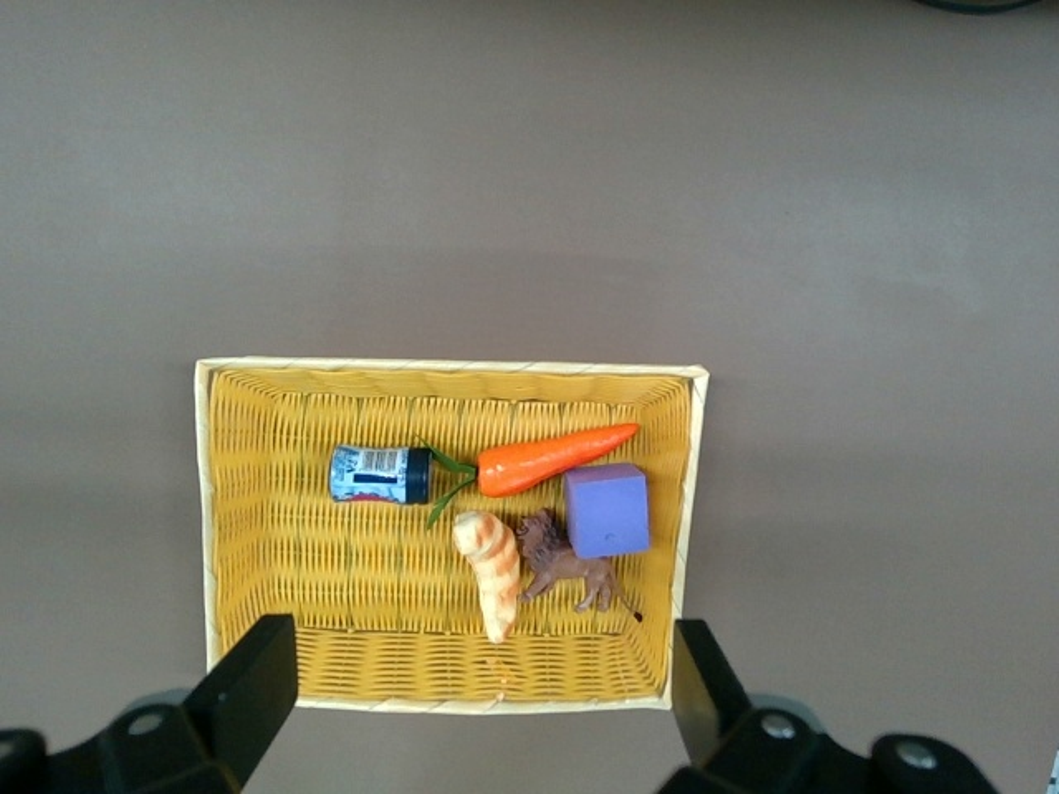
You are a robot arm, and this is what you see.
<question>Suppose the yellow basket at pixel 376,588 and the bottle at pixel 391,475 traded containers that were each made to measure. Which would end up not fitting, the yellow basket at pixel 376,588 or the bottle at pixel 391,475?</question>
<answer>the yellow basket</answer>
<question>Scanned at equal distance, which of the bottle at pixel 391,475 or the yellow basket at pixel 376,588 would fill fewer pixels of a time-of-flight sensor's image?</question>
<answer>the bottle</answer>
